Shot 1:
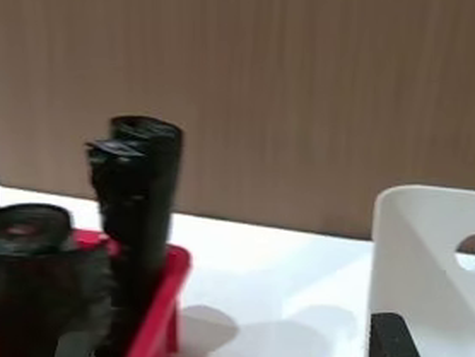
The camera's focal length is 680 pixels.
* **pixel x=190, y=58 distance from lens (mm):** 566
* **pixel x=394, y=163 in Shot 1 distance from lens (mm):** 569
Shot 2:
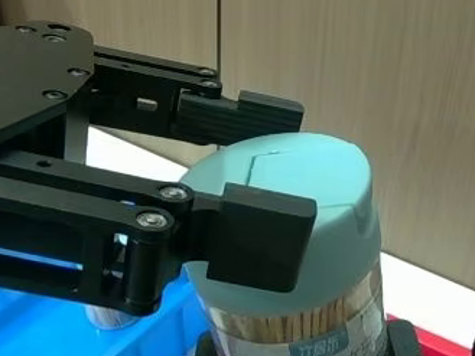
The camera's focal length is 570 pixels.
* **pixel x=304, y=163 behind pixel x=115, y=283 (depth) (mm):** 29
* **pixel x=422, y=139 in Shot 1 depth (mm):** 555
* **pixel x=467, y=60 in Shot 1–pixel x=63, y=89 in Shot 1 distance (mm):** 347
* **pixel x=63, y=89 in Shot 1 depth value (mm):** 606
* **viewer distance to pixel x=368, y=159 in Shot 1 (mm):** 573
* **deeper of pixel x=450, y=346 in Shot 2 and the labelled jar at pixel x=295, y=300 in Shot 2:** pixel x=450, y=346 in Shot 2
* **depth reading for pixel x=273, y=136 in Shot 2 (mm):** 141
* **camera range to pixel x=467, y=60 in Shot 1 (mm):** 517
